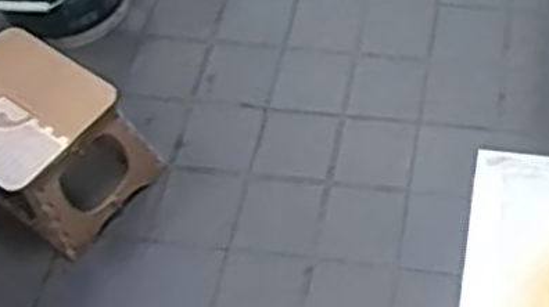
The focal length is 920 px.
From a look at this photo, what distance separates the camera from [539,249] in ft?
2.297

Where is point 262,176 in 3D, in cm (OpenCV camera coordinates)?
(-2.1, 4.3, 178.2)

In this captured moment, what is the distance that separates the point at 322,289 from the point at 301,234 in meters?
0.119

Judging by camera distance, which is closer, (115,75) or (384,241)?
(384,241)

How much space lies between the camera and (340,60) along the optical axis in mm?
1913

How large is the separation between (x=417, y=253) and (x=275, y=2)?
67.8cm

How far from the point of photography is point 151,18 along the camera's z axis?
81.01 inches

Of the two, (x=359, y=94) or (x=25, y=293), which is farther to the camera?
(x=359, y=94)

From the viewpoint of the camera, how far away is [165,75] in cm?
191.8

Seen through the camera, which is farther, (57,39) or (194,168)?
(57,39)

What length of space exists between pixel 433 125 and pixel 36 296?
0.788 meters

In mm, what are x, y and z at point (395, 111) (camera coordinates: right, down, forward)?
(243, -84, 1836)

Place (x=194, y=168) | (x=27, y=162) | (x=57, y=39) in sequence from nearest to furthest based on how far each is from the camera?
1. (x=27, y=162)
2. (x=194, y=168)
3. (x=57, y=39)

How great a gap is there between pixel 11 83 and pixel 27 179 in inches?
7.44

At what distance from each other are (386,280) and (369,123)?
0.344m

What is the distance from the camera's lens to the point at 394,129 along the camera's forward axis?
182.1cm

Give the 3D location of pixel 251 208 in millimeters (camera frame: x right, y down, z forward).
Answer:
(-40, 101, 1754)

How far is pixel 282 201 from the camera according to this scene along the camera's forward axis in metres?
1.751

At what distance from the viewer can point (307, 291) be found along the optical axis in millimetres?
1645

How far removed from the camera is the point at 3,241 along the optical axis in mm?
1765

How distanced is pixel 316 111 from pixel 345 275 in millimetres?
368

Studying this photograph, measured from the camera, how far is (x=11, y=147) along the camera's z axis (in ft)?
5.174

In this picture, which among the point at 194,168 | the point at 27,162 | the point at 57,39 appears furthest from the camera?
the point at 57,39
